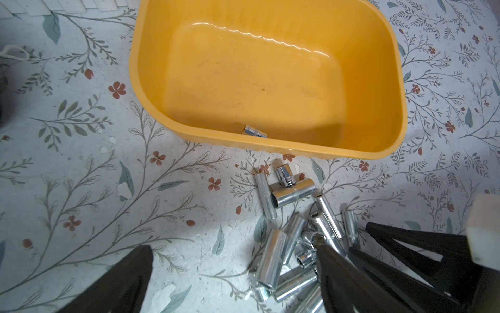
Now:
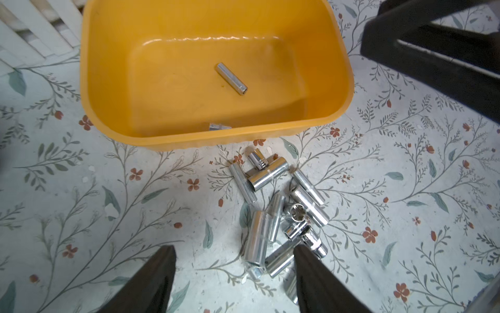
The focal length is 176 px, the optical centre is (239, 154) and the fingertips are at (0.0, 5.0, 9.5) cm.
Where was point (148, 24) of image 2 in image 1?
[204, 6]
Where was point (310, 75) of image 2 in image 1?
[352, 103]
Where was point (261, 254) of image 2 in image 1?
[274, 276]
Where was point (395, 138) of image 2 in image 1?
[420, 187]
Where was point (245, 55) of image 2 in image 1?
[292, 64]
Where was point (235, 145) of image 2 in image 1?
[263, 154]
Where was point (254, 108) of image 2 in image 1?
[289, 120]
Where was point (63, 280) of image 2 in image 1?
[58, 252]
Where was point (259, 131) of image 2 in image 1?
[294, 148]
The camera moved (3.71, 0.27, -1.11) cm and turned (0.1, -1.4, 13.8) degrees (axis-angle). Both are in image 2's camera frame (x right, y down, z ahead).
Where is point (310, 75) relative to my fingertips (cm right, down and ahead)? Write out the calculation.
Match in image 1: (352, 103)
Lens distortion: small
Without the rotation = (352, 103) rotated by (-0.1, 1.4, -13.8) degrees = (342, 76)
Disparity in x = 342 - 310 = 32 px
Pixels from centre = 342 - 239 = 103 px
Depth = (focal length * move right - pixels from centre * move ahead) / disparity = (176 * 3.71 - 103 * (-1.11)) / 32 = (652.96 - (-114.33)) / 32 = 767.29 / 32 = 24.0 cm
Right of the camera ~ 9.7 cm
Down from the camera ~ -10.2 cm
Offset = (right, down, depth) - fingertips = (9.7, -10.2, 24.0) - (0.0, 5.0, 9.5) = (9.7, -15.2, 14.5) cm
Would the fingertips close on that exact spot? no
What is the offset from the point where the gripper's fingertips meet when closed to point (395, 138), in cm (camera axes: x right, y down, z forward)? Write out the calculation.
Match in image 1: (420, 187)
Lens distortion: small
Without the rotation = (420, 187) rotated by (-0.1, 1.4, -13.8) degrees = (432, 142)
Disparity in x = 432 - 395 = 37 px
Pixels from centre = 432 - 239 = 193 px
Depth = (focal length * move right - pixels from centre * move ahead) / disparity = (176 * 3.71 - 193 * (-1.11)) / 37 = (652.96 - (-214.23)) / 37 = 867.19 / 37 = 23.4 cm
Right of the camera ~ 21.0 cm
Down from the camera ~ -2.1 cm
Offset = (right, down, depth) - fingertips = (21.0, -2.1, 23.4) - (0.0, 5.0, 9.5) = (21.0, -7.1, 13.9) cm
Would the fingertips close on that exact spot? no
